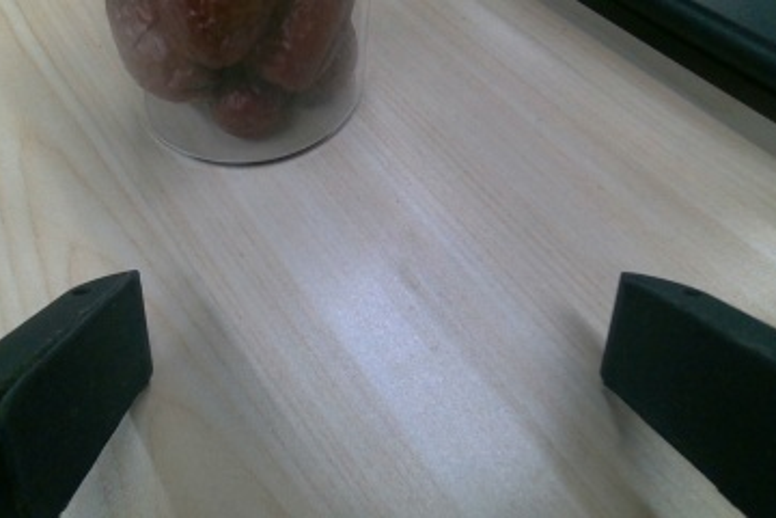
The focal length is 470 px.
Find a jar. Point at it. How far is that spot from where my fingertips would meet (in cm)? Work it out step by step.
Where the fingertips would meet: at (370, 285), depth: about 11.2 cm
Jar: at (244, 67), depth: about 10.0 cm
Ahead = object depth - fingertip depth = 10.0 - 11.2 = -1.2 cm
Right of the fingertips: about -2.8 cm
Down from the fingertips: about -4.7 cm
Total distance = sqrt(ahead^2 + right^2 + down^2) = sqrt((-1.2)^2 + (-2.8)^2 + (-4.7)^2) = 5.6 cm
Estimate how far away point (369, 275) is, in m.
0.106
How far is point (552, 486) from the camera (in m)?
0.087
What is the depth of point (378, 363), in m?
0.097
